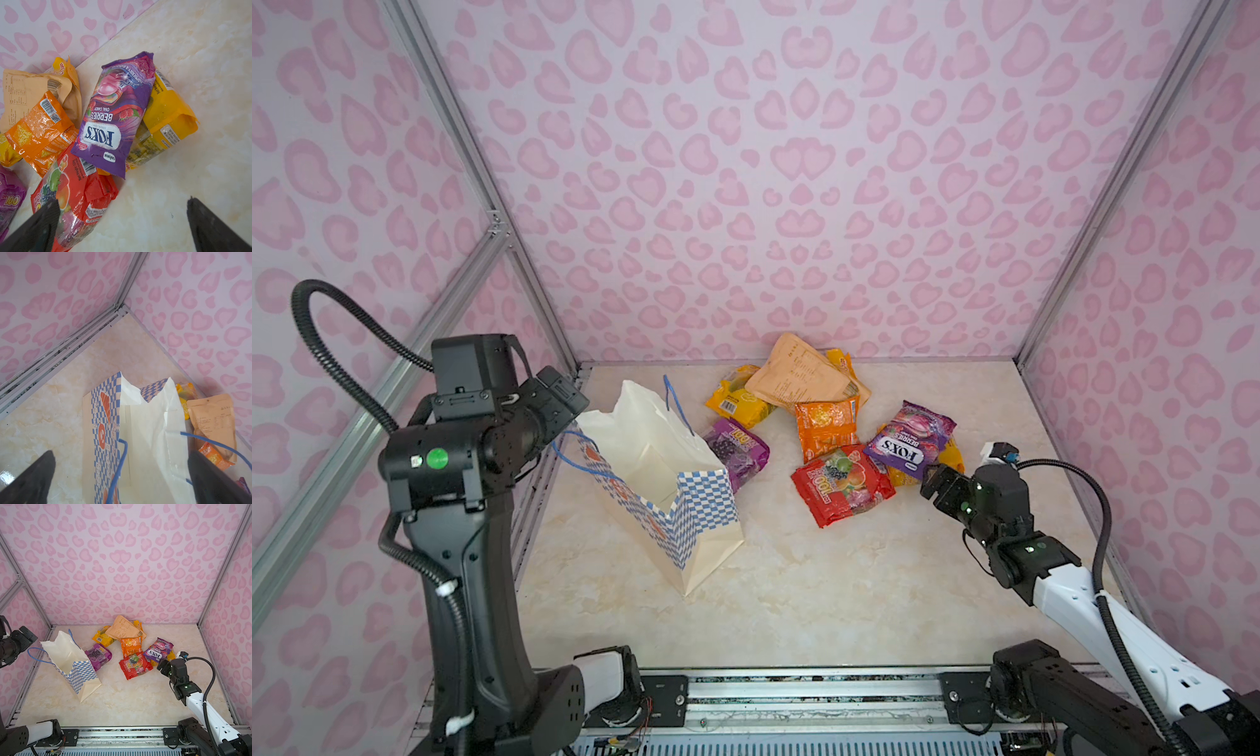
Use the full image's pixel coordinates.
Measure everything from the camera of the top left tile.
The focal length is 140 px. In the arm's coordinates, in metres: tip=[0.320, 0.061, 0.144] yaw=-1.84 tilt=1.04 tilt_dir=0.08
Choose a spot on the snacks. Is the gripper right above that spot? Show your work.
Snacks: at (43, 130)
Where the gripper would land: (168, 205)
Error right in the image ~ -0.202 m
Error up in the image ~ 0.124 m
Image right, in the arm's axes = (cos(yaw), sin(yaw)) = (cos(-1.84), sin(-1.84)) = (-0.266, -0.964)
Image up, in the arm's axes = (-sin(yaw), cos(yaw)) = (0.964, -0.266)
Move = error right * image right + error up * image up = -0.202 * (-0.266, -0.964) + 0.124 * (0.964, -0.266) = (0.173, 0.162) m
New position = tip + move = (0.320, 0.061) + (0.173, 0.162) = (0.493, 0.223) m
Length of the move = sqrt(0.173**2 + 0.162**2) = 0.237 m
Lined up (within 0.02 m)? 0.237 >= 0.02, so no
